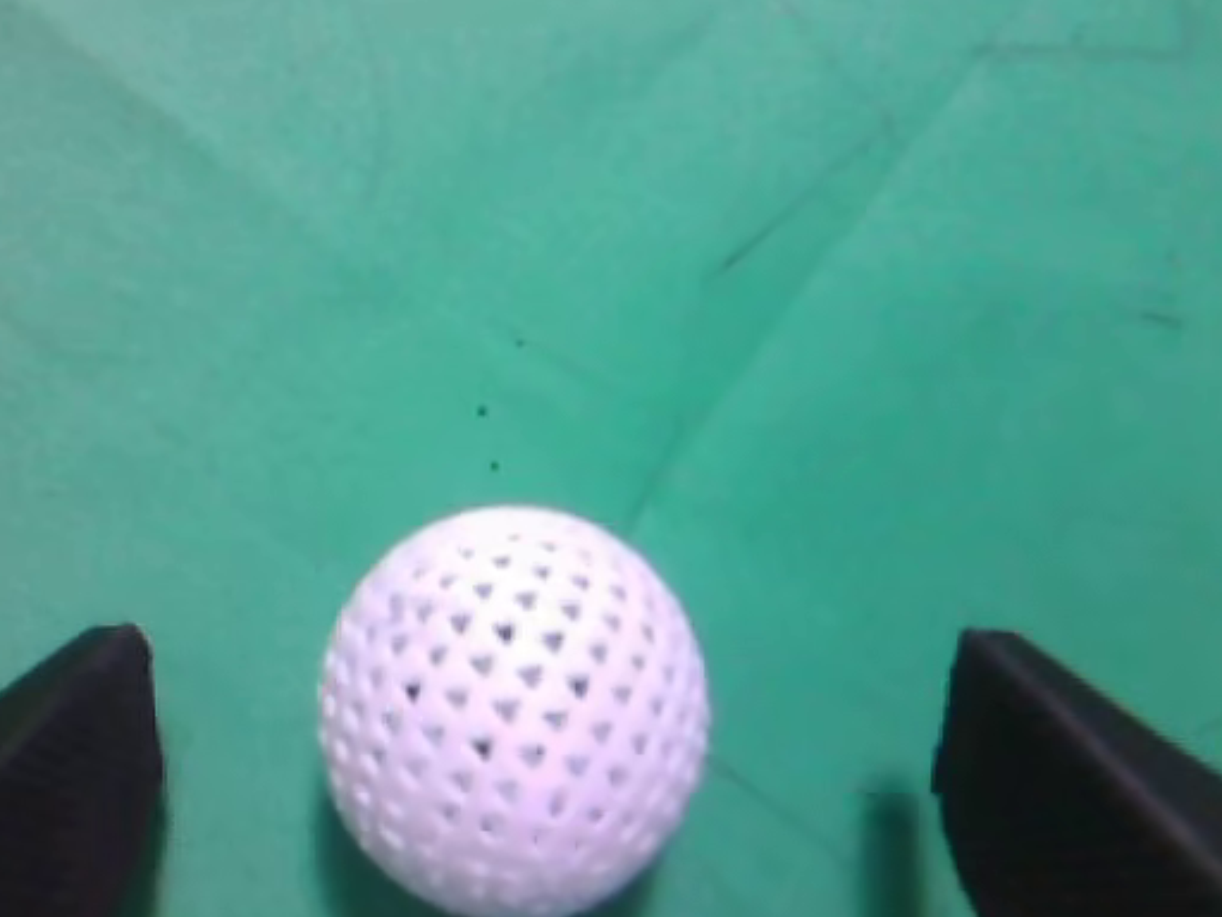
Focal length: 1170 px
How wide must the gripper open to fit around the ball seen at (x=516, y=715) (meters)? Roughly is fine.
~0.04 meters.
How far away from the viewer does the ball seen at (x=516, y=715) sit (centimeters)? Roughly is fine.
~11 centimeters.
